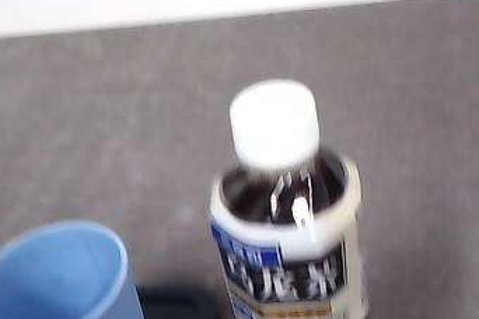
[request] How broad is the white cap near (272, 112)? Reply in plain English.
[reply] To fit around the white cap near (272, 112), the fingers should spread 28 mm.
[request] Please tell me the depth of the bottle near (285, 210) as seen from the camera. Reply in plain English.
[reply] The distance between the lens and the bottle near (285, 210) is 221 mm.
